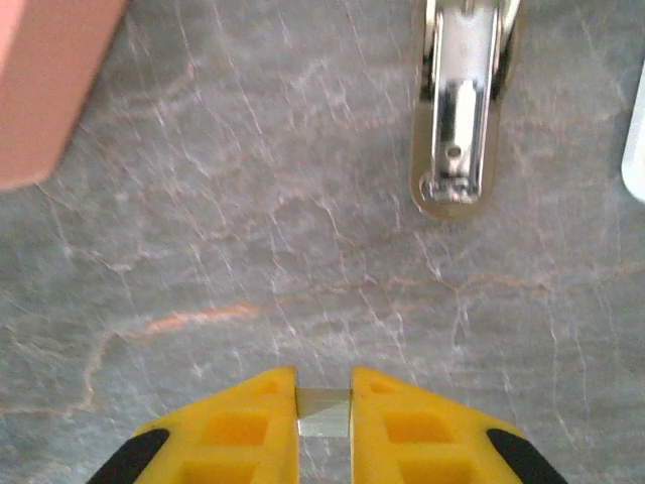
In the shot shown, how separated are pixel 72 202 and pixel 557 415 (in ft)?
0.705

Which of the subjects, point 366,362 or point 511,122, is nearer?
point 511,122

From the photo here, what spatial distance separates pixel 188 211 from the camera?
0.521 feet

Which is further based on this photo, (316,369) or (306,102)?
(316,369)

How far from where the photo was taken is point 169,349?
0.575 feet

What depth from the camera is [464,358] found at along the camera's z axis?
15.0cm

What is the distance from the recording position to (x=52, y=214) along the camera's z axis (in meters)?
0.172

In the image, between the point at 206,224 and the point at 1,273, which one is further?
the point at 1,273

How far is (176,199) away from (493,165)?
11.9 centimetres

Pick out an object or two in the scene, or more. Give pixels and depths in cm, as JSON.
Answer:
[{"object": "salmon-pink tray", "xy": [45, 90], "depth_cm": 13.2}, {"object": "stapler", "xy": [459, 111], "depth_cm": 11.5}, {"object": "short grey staple strip", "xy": [324, 415], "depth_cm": 8.8}]

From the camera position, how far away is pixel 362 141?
5.51 inches

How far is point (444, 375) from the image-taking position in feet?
0.501

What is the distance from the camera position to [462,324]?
0.483 ft

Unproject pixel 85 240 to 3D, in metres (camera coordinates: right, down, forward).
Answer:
(-0.106, 0.001, 0.171)

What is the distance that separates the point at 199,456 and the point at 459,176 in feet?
0.328

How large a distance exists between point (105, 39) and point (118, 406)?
6.37 inches

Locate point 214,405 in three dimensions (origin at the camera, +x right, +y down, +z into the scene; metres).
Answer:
(-0.020, 0.030, 0.071)

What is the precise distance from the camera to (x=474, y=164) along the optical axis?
118 millimetres
